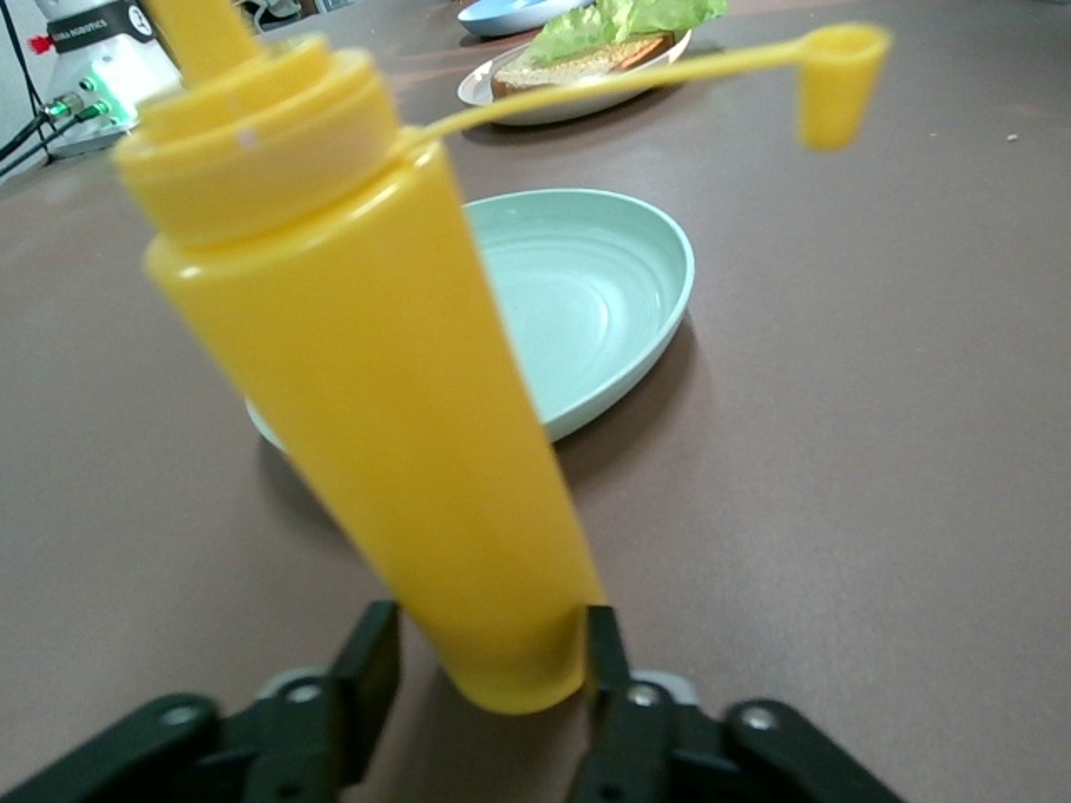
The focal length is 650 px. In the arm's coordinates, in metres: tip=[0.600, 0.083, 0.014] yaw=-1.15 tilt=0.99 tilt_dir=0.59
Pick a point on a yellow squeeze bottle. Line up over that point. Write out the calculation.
Yellow squeeze bottle: pixel (313, 251)
Going straight down, the gripper lands at: (497, 640)
Offset right in the picture ≈ 0.011 m, ignoring height (the point only appears left of the landing spot because of the viewpoint)
Offset up in the picture ≈ -0.005 m, ignoring height (the point only appears above the landing spot because of the viewpoint)
Picture right, in the arm's axes = (cos(yaw), sin(yaw)) = (cos(-1.15), sin(-1.15)) = (0.408, -0.913)
Picture up, in the arm's axes = (-sin(yaw), cos(yaw)) = (0.913, 0.408)
Move = offset right × picture right + offset up × picture up = 0.011 × (0.408, -0.913) + (-0.005) × (0.913, 0.408) = (0.000, -0.012) m
New position = tip + move = (0.600, 0.083) + (0.000, -0.012) = (0.600, 0.071) m
Length of the move = √(0.000² + (-0.012)²) = 0.012 m
Lined up to begin with (within 0.02 m)? 0.012 < 0.02, so yes
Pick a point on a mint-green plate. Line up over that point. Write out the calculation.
Mint-green plate: pixel (589, 266)
Going straight down, the gripper lands at: (497, 640)
Offset right in the picture ≈ 0.037 m
Offset up in the picture ≈ 0.193 m
Picture right, in the arm's axes = (cos(yaw), sin(yaw)) = (cos(-1.15), sin(-1.15)) = (0.408, -0.913)
Picture up, in the arm's axes = (-sin(yaw), cos(yaw)) = (0.913, 0.408)
Move = offset right × picture right + offset up × picture up = 0.037 × (0.408, -0.913) + 0.193 × (0.913, 0.408) = (0.191, 0.045) m
New position = tip + move = (0.600, 0.083) + (0.191, 0.045) = (0.791, 0.128) m
Length of the move = √(0.191² + 0.045²) = 0.196 m
Lined up to begin with (within 0.02 m)? 0.196 ≥ 0.02, so no
